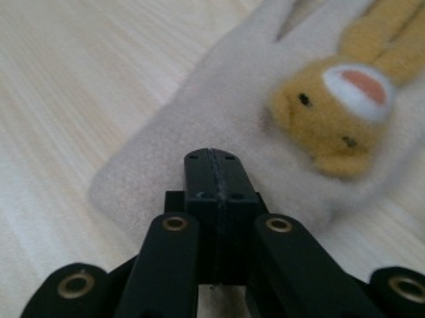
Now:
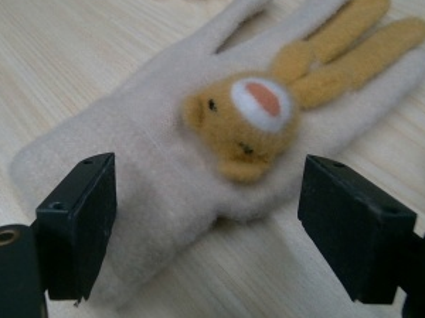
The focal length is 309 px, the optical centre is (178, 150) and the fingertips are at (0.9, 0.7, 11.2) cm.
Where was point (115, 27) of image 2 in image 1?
[108, 21]
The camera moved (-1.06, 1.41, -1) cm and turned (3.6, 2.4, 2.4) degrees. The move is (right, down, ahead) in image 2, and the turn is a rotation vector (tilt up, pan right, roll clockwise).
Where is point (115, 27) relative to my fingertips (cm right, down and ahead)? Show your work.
Match in image 1: (108, 21)
Lens distortion: small
Corrected for the turn = (108, 21) rotated by (-3.6, -2.4, -2.4) degrees = (91, 45)
Disparity in x = 91 - 115 = -24 px
Pixels from centre = 91 - 178 = -87 px
Depth = (focal length * move right - pixels from centre * move ahead) / disparity = (309 * (-1.06) - (-87) * (-1)) / (-24) = (-327.54 - 87) / (-24) = -414.54 / (-24) = 17.3 cm
Right of the camera = (x - centre x) * depth / focal length = (115 - 178) * 17.3 / 309 = -3.5 cm
Down from the camera = (y - centre y) * depth / focal length = (27 - 150) * 17.3 / 309 = -6.9 cm
Offset = (right, down, depth) - fingertips = (-3.5, -6.9, 17.3) - (0.9, 0.7, 11.2) = (-4.4, -7.6, 6.1) cm
If I closed now, would that point be between the fingertips? no
